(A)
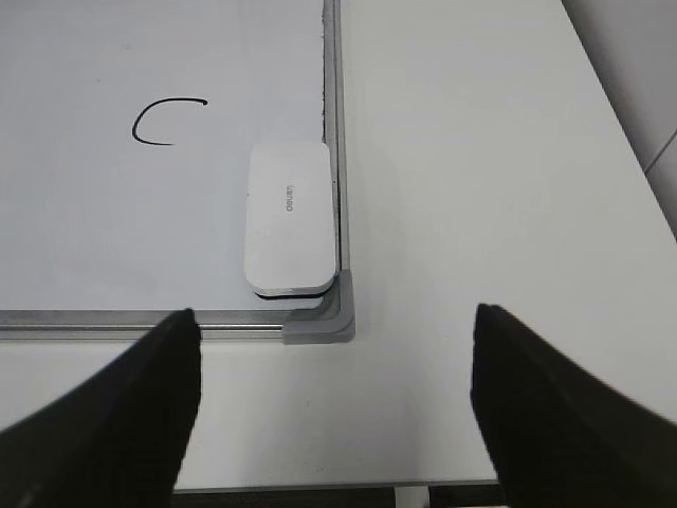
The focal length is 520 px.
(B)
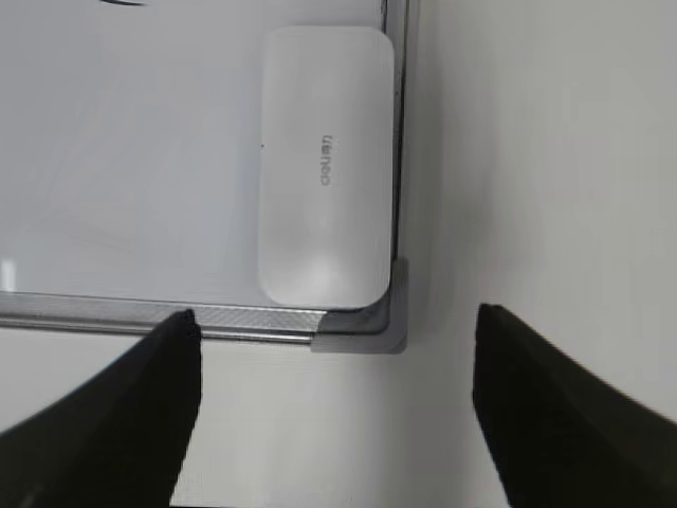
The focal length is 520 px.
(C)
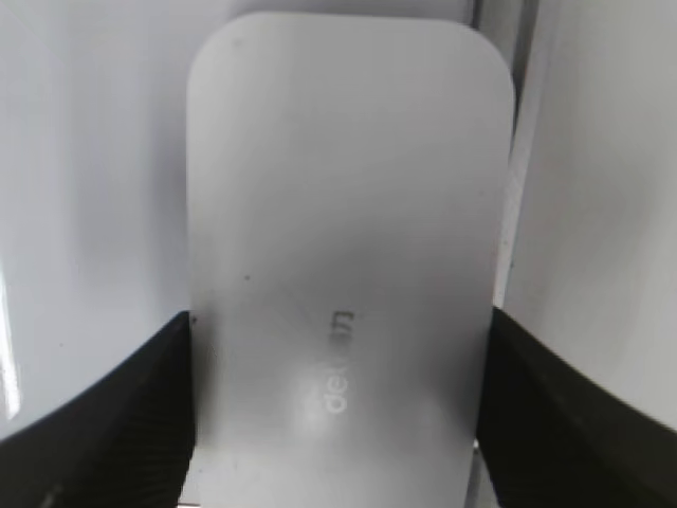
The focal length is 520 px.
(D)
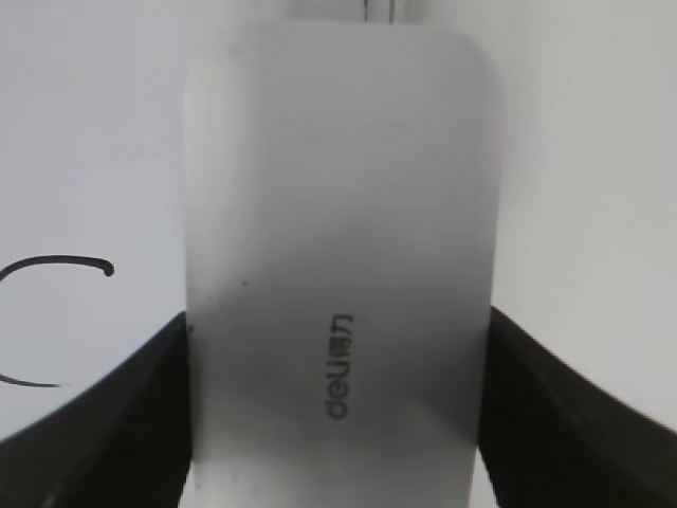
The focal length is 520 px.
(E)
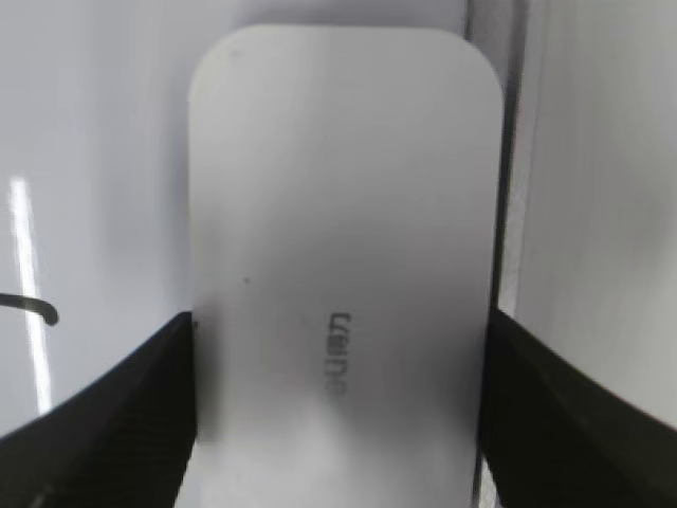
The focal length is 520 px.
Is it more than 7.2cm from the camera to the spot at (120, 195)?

Yep

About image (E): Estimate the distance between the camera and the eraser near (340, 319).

10.8cm

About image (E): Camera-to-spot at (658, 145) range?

13.3cm

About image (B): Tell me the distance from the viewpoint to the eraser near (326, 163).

23.9cm

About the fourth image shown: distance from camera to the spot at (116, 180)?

22.8cm

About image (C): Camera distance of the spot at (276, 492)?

10.9cm

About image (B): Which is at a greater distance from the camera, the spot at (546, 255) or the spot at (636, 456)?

The spot at (546, 255)

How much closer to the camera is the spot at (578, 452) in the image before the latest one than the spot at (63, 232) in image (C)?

6.8cm

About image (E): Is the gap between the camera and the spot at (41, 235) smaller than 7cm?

Nope

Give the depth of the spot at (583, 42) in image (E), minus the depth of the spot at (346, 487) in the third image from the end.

2.1cm

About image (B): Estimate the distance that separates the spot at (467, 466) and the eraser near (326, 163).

16.3cm

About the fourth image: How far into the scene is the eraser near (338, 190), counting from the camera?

10.3cm

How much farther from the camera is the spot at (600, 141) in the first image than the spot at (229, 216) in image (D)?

34.5cm

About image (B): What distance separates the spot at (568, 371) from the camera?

9.0cm

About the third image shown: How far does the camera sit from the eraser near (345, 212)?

9.7cm

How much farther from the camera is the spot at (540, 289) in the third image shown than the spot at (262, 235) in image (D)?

4.1cm

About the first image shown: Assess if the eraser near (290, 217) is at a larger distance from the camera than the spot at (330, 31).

Nope

